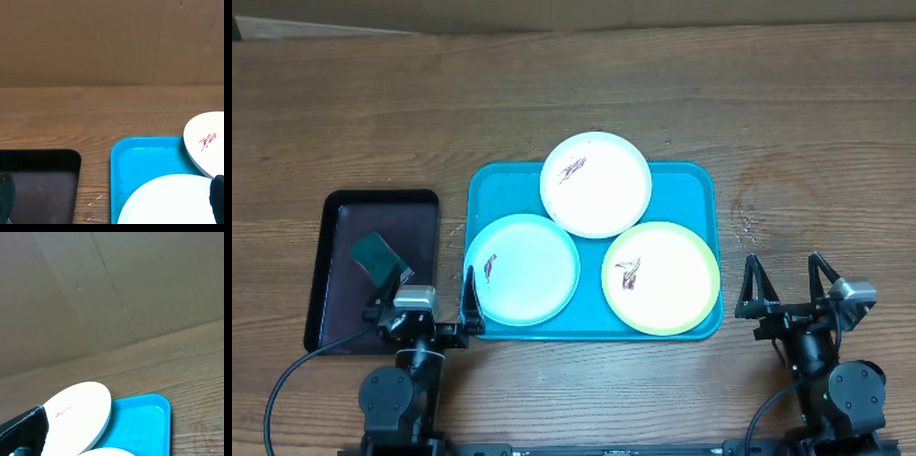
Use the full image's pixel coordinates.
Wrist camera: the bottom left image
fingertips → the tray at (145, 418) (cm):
27.1
